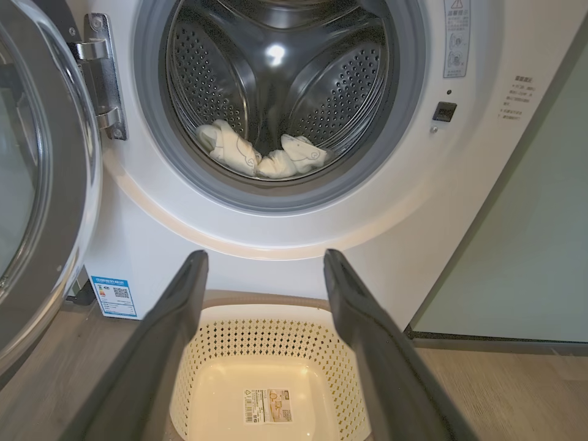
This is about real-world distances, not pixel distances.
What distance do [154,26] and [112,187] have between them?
213mm

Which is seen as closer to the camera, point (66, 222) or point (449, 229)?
point (66, 222)

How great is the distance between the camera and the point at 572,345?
0.690 meters

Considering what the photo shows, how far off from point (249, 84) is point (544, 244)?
0.496 metres

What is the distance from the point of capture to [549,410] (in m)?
0.605

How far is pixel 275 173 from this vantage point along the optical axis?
1.613 ft

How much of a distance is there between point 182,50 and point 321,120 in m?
0.210

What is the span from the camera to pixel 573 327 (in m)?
0.618

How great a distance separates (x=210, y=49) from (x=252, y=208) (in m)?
0.220

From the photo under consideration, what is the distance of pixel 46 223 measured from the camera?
253 millimetres

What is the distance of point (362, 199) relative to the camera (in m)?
0.433

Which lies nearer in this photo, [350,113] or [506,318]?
[350,113]

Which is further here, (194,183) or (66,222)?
(194,183)

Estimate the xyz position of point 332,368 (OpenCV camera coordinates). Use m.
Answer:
(0.067, 0.264, 0.544)

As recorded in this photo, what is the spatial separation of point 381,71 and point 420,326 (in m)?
0.463

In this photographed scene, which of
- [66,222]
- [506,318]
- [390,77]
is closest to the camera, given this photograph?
[66,222]

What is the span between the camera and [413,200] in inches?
16.63

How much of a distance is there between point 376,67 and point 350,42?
44 mm

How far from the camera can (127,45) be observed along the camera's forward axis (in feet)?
0.992

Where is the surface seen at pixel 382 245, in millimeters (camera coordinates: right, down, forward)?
(130, 38, 461)

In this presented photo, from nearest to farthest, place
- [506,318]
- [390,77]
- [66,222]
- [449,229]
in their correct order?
[66,222] < [390,77] < [449,229] < [506,318]

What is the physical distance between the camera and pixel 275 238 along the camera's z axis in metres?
0.472

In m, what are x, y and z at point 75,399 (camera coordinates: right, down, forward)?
(-0.383, 0.316, 0.483)
